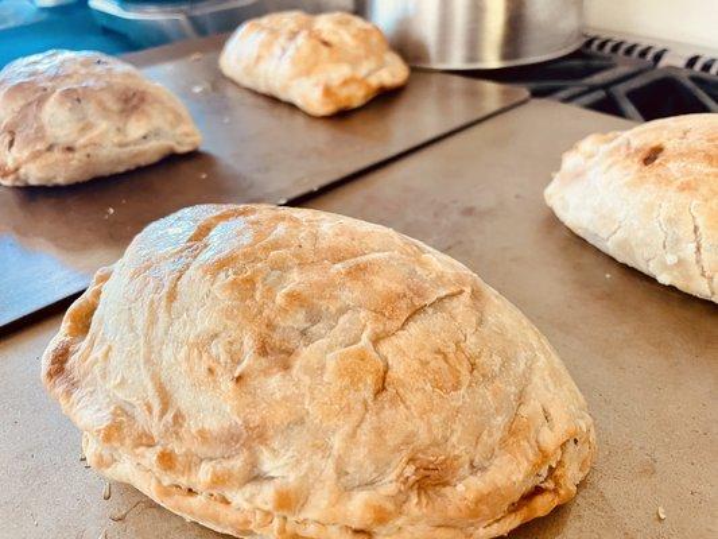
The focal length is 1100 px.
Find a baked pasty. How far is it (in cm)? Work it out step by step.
Location: (313, 59)
Edge pixels: (222, 51), (408, 70)
Apparent span = √((408 - 222)² + (70 - 51)²) = 187 px
Actual span ≈ 16.0 cm
Distance from the camera = focal length × actual span / apparent span = 1100 × 16.0 / 187 = 94.1 cm
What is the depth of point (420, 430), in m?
0.570
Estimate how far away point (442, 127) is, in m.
0.888
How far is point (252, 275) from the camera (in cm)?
60.0
